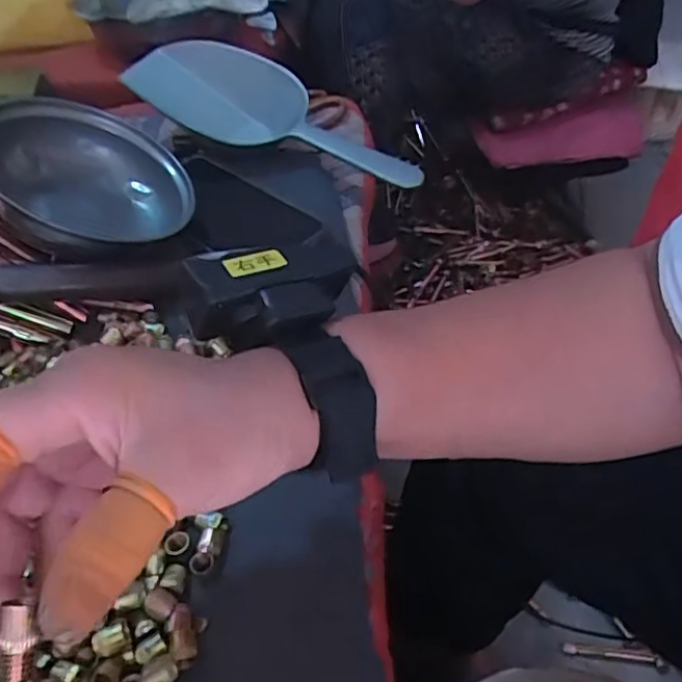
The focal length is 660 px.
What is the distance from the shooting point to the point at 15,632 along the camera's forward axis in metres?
0.180

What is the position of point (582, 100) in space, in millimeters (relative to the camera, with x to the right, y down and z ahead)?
(404, -403, 1100)

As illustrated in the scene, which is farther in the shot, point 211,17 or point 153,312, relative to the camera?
point 211,17

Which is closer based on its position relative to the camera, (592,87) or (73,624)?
(73,624)

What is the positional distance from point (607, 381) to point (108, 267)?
313 mm

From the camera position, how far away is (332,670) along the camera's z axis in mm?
289

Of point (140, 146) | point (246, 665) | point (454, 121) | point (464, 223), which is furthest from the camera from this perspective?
point (464, 223)

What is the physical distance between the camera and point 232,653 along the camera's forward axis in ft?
0.928

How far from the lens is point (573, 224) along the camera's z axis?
4.112ft

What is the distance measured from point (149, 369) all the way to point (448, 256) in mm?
941

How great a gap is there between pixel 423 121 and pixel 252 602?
40.22 inches

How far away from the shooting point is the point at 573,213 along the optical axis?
1.228 metres

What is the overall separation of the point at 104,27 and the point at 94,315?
41.0 cm

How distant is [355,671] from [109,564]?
0.152 m

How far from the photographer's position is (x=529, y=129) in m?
1.087

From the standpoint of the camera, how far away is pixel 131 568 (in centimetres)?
19.0

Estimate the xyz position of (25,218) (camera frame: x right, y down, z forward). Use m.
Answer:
(-0.198, -0.077, 0.413)

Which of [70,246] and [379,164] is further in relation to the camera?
[379,164]

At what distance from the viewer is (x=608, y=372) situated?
295mm

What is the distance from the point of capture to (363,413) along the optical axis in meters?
0.247

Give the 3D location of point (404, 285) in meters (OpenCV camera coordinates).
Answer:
(0.111, -0.096, 1.136)

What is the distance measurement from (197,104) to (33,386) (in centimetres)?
51.3

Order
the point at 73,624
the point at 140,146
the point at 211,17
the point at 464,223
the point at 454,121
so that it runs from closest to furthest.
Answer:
the point at 73,624 < the point at 140,146 < the point at 211,17 < the point at 454,121 < the point at 464,223
